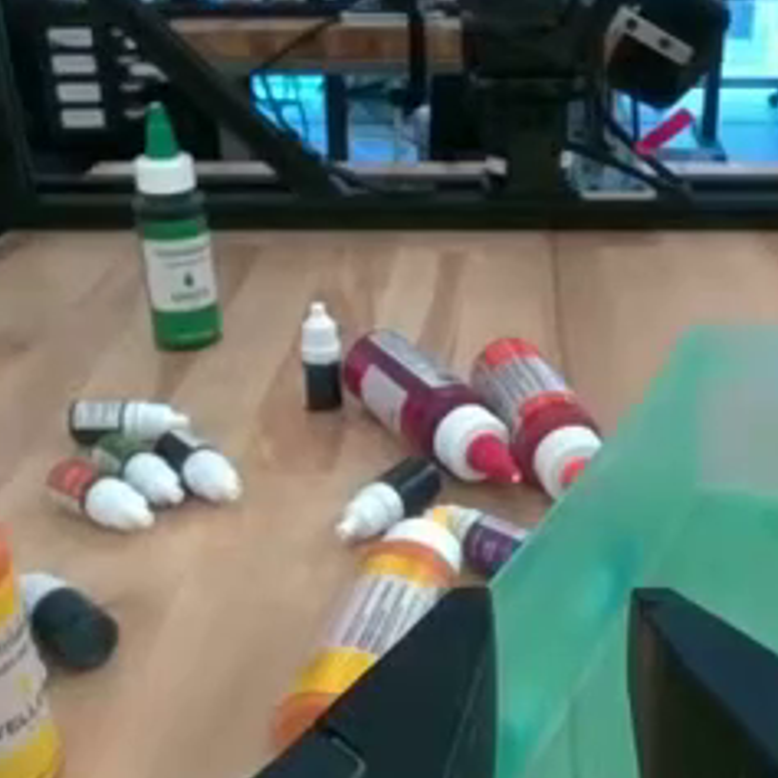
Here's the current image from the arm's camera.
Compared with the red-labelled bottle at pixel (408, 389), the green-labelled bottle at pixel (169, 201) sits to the left in the photo.
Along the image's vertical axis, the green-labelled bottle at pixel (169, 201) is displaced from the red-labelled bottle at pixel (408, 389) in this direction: up.
